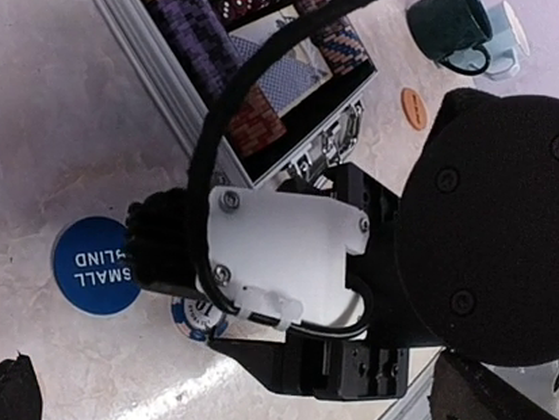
How far would my fingertips travel in a straight line to get to the blue button at x=92, y=271, in centimetres?
approximately 14.2 centimetres

